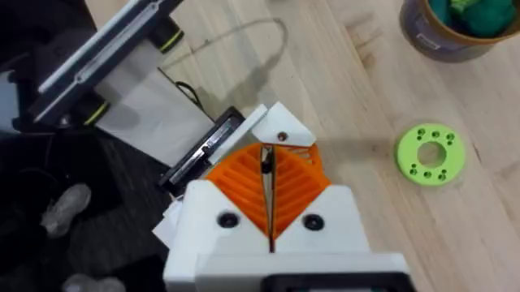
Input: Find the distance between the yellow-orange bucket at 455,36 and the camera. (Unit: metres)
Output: ~0.337m
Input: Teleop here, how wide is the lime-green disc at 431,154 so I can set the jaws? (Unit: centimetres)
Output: ~8.9cm
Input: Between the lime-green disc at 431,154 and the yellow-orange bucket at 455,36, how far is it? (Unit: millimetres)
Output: ~167mm
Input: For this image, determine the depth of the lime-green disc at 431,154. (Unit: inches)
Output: ~16.8in
